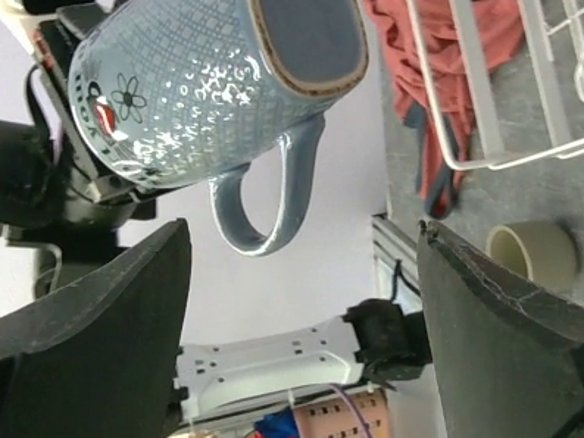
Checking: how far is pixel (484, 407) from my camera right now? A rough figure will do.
96mm

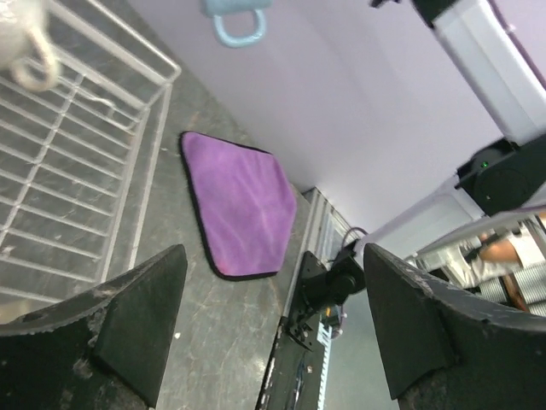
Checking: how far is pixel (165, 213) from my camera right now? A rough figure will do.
485mm

